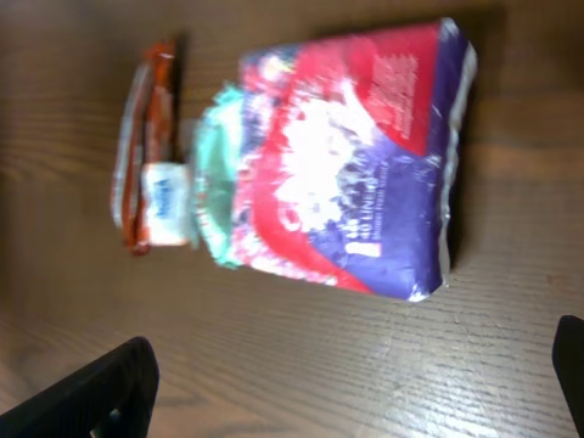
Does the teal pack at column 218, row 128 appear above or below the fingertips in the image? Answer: above
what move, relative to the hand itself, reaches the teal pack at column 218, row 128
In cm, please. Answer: 7.7 to the left; 2.1 up; 16.7 forward
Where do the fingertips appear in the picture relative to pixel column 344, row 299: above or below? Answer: below
